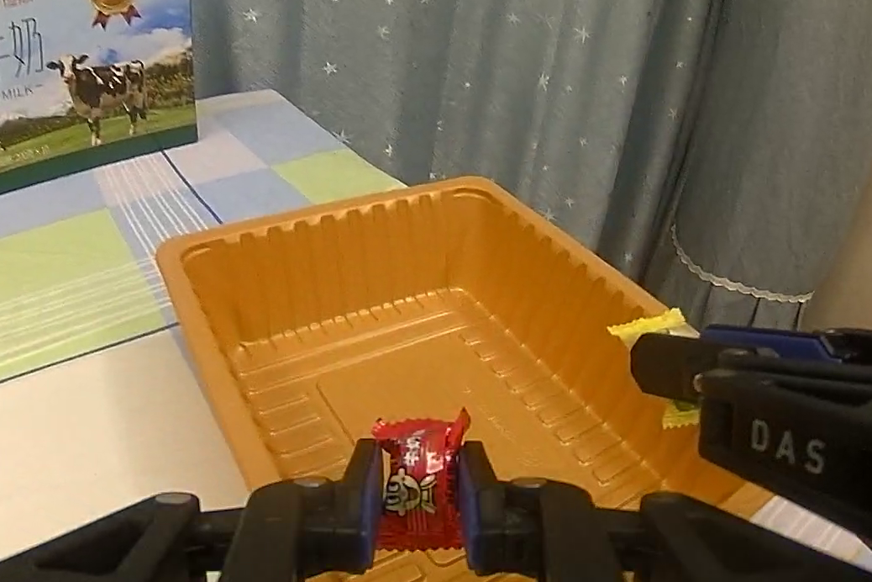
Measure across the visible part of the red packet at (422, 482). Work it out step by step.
Actual size ≈ 3.1 cm
Opposite edges: (420, 420), (426, 548)
Size in pixels = √((426 − 420)² + (548 − 420)²) = 128 px
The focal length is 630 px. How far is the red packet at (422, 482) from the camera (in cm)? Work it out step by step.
Depth = focal length × actual size ÷ size in pixels = 630 × 3.1 ÷ 128 = 15.3 cm
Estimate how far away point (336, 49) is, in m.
0.828
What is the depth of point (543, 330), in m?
0.359
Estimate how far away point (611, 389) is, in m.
0.319
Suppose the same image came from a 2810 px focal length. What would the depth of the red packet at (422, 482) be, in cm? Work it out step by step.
Depth = focal length × actual size ÷ size in pixels = 2810 × 3.1 ÷ 128 = 68.1 cm
